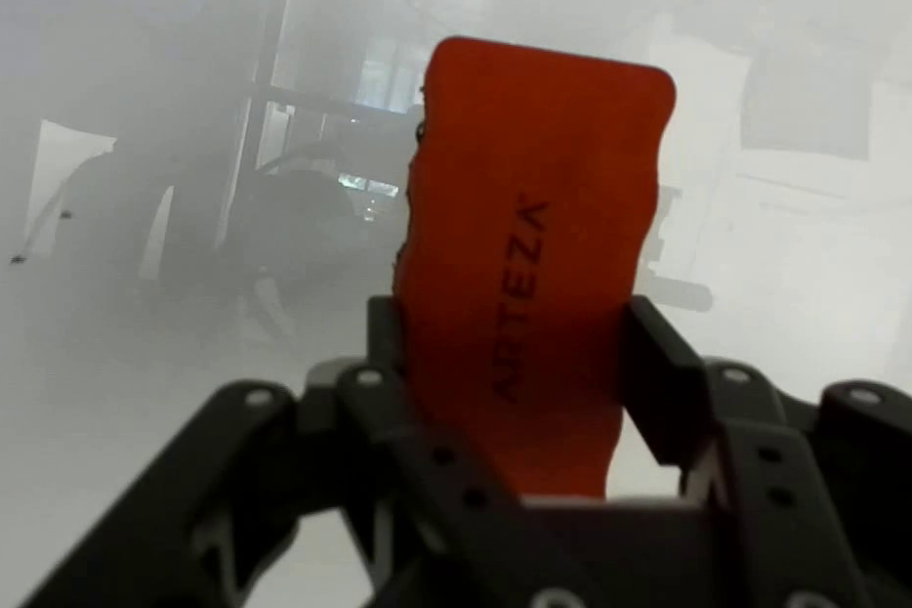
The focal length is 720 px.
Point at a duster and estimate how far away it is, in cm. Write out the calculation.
Pixel: (536, 267)
Opposite edges: (402, 250), (632, 288)
Apparent size = √((632 - 402)² + (288 - 250)²) = 233 px
Physical size ≈ 5.1 cm
Distance = focal length · physical size / apparent size = 720 · 5.1 / 233 = 15.8 cm
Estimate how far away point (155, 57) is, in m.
0.280
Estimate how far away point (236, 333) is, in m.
0.299
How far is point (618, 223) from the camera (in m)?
0.156
